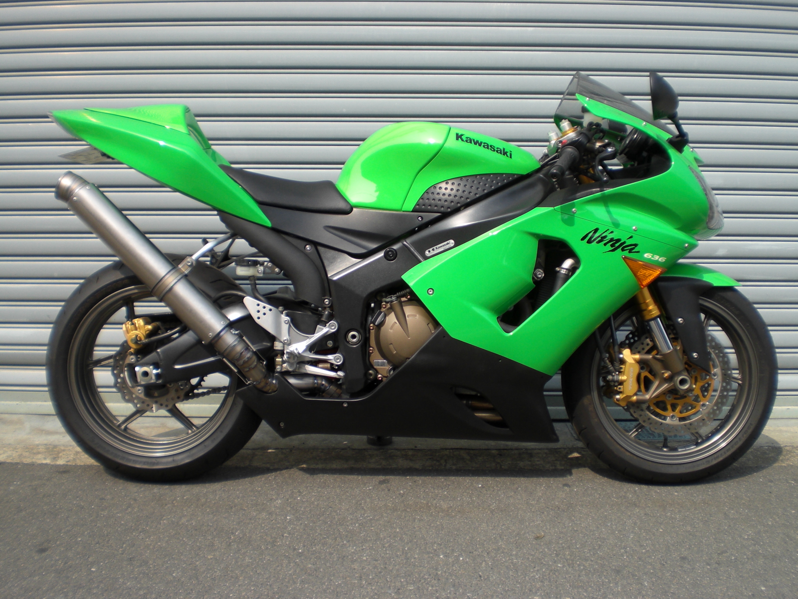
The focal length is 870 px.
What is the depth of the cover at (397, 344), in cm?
221.0
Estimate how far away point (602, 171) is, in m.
2.120
